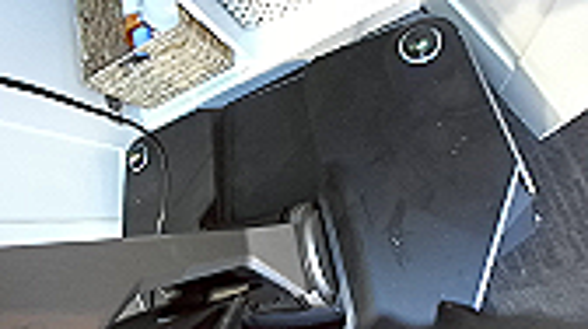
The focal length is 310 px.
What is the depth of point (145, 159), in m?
0.610
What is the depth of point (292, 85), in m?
0.567
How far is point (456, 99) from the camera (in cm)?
39.4
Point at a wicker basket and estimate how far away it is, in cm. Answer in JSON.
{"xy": [190, 57], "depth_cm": 71.8}
